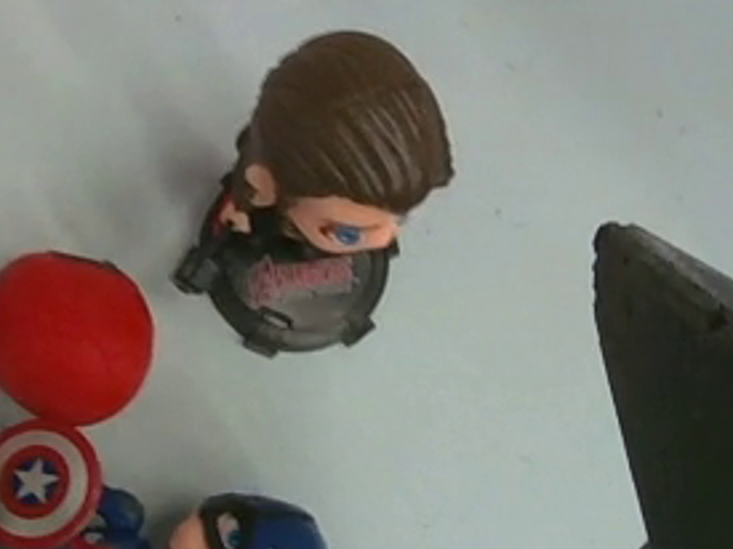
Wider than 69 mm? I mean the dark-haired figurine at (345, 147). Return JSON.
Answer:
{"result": false}
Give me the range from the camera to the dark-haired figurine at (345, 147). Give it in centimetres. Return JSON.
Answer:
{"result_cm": 21.0}
